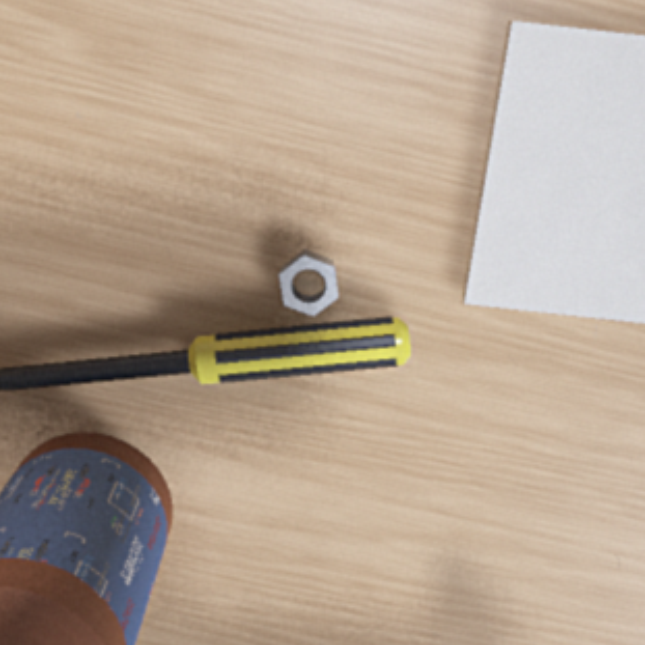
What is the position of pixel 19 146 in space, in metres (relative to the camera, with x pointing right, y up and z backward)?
(-0.105, 0.061, -0.333)

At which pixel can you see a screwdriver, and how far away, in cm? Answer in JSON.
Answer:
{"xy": [231, 357], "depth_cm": 33.7}

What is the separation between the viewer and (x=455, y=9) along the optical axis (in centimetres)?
31.8

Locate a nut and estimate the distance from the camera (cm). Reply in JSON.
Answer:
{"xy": [307, 301], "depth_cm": 34.1}

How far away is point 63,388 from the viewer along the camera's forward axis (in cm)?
36.1

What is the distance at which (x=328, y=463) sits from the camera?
369 millimetres

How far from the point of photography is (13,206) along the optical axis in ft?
1.114

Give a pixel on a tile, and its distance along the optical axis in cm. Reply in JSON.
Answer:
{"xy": [627, 175], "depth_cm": 32.7}

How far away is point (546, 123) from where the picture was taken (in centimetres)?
32.2

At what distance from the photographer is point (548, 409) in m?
0.362

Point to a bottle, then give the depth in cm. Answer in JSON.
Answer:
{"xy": [32, 617], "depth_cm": 26.3}

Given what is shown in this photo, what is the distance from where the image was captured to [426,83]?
326mm

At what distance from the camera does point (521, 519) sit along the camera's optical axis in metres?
0.376
